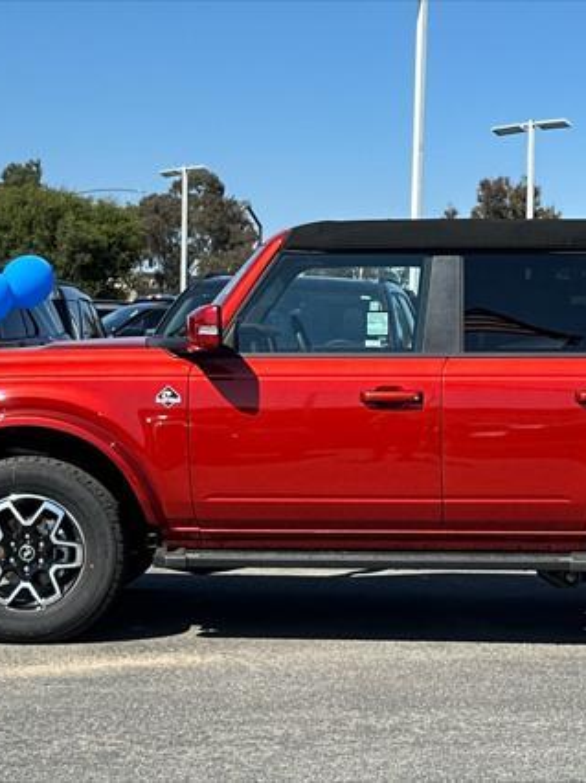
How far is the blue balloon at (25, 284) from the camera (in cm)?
728.9
